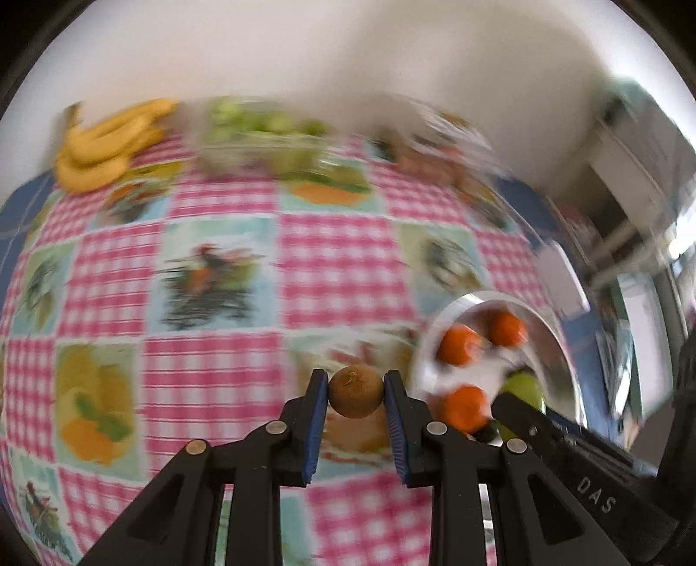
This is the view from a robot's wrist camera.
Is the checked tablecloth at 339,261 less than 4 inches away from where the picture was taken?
No.
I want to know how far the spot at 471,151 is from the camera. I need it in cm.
29.0 centimeters.
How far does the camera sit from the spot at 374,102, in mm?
326 millimeters.
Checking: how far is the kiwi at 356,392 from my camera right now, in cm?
11.2 centimeters.
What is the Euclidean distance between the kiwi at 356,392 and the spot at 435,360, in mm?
137 millimeters.
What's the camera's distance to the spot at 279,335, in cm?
20.6 centimeters.
